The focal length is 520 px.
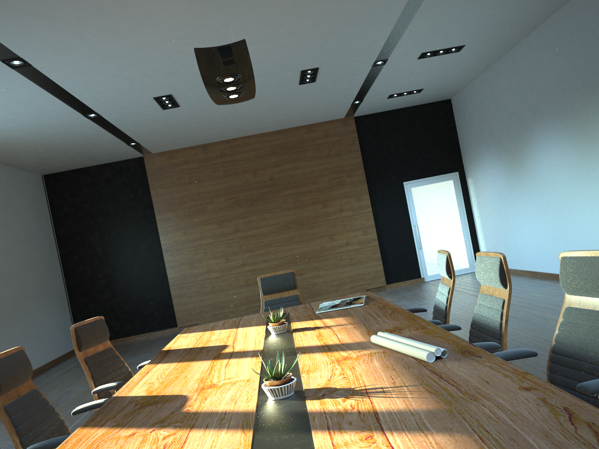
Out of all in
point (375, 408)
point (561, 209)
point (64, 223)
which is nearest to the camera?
point (375, 408)

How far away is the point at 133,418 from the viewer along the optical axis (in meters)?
2.22

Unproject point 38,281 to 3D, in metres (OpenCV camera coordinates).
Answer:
(-4.83, 0.61, 9.61)

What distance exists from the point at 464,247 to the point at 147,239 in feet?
21.9

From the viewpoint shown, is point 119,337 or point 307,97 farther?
point 119,337

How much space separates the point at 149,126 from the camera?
856 centimetres

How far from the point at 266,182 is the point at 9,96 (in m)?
5.43

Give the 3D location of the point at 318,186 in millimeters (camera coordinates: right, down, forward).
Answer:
(396, -1286, 10800)

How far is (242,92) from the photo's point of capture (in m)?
3.73

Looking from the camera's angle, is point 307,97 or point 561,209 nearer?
point 561,209

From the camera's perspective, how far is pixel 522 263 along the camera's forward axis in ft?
30.3

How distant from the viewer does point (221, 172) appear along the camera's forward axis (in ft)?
35.1

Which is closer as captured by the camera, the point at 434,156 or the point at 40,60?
the point at 40,60

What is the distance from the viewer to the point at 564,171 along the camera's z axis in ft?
24.2

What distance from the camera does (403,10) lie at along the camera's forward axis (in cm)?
585

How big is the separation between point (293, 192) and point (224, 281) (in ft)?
7.69

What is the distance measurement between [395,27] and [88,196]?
7.22 metres

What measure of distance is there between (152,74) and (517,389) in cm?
582

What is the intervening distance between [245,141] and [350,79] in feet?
10.6

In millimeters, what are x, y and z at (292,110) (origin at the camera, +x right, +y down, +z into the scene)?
(-132, -2490, 9329)

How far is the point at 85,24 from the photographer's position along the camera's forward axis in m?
4.74

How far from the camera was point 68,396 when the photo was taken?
664 cm

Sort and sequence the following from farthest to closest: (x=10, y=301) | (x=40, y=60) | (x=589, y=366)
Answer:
(x=10, y=301)
(x=40, y=60)
(x=589, y=366)
